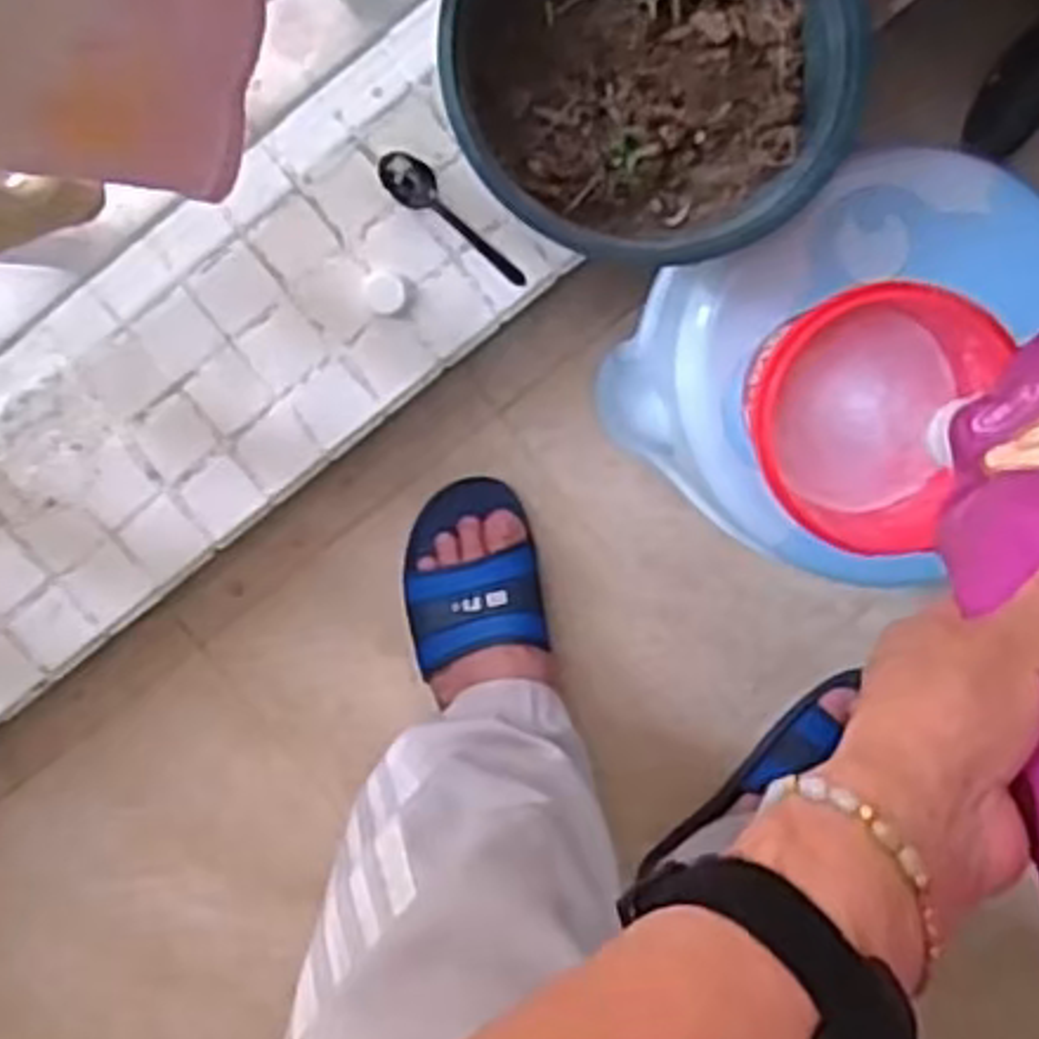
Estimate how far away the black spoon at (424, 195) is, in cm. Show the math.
Opposite edges: (376, 168), (526, 277)
True size across the view ≈ 12.7 cm
Apparent size = √((526 − 376)² + (277 − 168)²) = 185 px
Focal length ≈ 1330 px
Distance = focal length × true size / apparent size = 1330 × 12.7 / 185 = 91.3 cm
